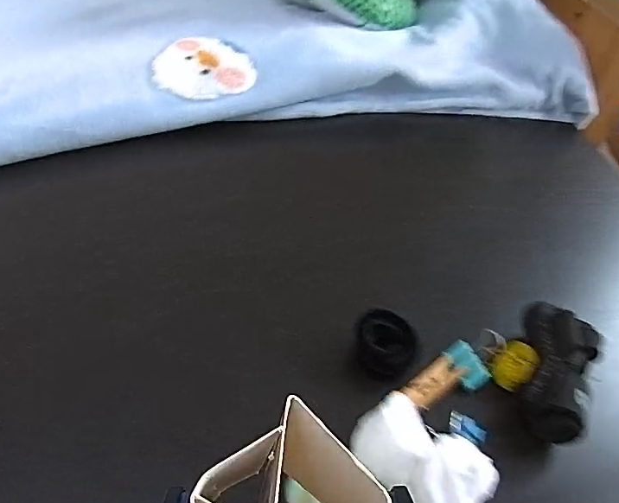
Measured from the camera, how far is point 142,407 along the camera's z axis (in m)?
0.254

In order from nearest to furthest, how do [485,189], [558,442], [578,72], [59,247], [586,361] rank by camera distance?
[558,442]
[586,361]
[59,247]
[485,189]
[578,72]

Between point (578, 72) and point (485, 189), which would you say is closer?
point (485, 189)

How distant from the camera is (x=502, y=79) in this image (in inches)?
19.50

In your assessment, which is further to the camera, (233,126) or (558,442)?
(233,126)

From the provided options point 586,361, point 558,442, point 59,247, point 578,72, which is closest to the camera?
point 558,442

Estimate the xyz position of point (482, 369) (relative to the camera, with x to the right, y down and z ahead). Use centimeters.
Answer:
(9.7, 6.3, 28.2)

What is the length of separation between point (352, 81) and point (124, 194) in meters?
0.212

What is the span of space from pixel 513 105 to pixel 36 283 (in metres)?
0.453

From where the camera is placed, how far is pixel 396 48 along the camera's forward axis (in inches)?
18.22

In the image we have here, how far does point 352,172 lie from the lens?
1.322 feet

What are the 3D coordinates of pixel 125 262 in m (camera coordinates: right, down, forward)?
(-0.114, 0.004, 0.320)

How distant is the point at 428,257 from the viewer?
35.1 cm

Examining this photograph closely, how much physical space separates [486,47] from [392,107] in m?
0.146

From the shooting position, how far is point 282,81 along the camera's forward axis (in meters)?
0.427

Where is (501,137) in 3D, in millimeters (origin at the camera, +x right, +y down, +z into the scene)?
(179, -114, 475)

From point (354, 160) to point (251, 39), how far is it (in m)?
0.148

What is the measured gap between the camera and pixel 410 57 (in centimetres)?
45.9

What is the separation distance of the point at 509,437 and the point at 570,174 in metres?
0.293

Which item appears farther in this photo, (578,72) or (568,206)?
(578,72)

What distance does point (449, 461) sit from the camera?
0.218 meters

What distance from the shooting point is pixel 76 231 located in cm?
33.5

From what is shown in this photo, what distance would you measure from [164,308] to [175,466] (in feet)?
0.315
